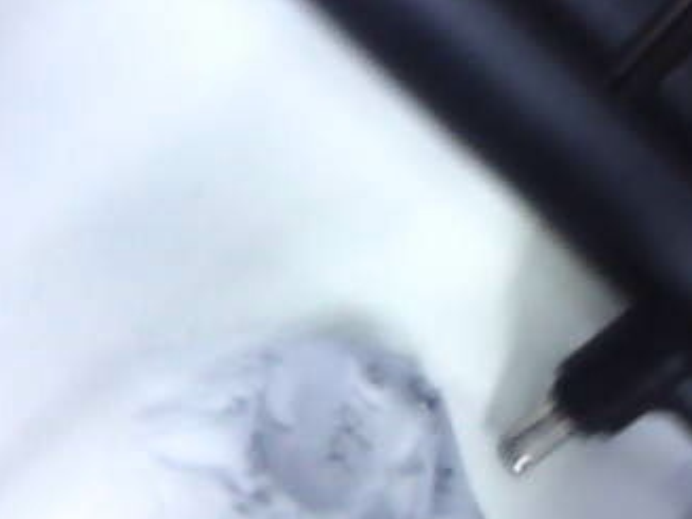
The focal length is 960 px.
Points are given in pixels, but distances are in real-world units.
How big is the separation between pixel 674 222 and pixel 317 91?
0.048m

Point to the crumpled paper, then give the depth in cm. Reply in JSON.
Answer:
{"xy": [330, 429], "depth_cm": 11.9}

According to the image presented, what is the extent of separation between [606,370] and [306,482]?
0.039 m

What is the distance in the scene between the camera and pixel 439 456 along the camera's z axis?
0.121 meters

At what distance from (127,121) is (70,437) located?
0.123 ft

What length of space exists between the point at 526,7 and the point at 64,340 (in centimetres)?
6.6

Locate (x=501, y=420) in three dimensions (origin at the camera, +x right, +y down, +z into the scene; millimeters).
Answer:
(20, 21, 124)

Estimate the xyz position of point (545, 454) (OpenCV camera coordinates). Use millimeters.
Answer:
(26, 25, 124)

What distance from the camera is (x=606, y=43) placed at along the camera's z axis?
0.349 ft

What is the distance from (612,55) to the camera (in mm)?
107

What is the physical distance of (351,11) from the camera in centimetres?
11.2

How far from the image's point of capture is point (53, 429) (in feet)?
0.383

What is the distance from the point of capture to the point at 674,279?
111mm

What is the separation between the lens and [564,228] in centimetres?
11.7

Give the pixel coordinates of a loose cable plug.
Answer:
[589,399]

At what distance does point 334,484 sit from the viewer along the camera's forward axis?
0.119 metres
